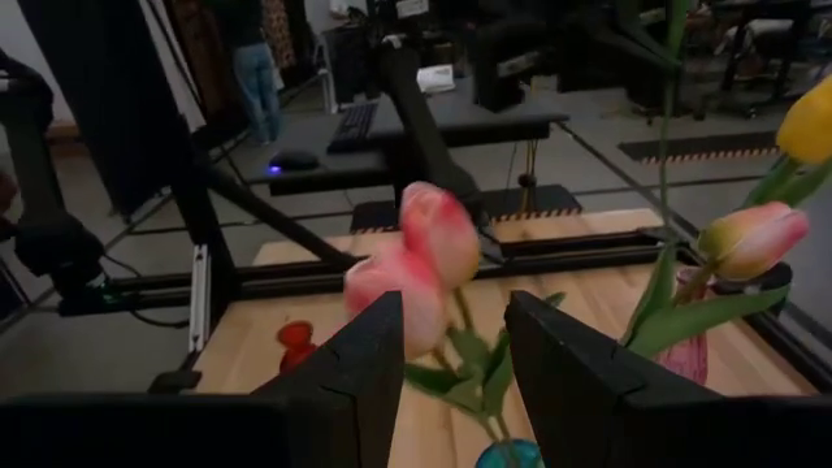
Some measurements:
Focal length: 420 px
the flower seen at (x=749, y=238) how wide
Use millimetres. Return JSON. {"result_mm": 30}
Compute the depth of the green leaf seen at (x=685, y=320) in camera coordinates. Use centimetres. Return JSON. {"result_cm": 21.6}
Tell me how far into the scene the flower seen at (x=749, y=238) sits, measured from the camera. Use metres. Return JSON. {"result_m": 0.198}
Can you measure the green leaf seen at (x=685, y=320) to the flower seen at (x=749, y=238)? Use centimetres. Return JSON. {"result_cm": 5.0}
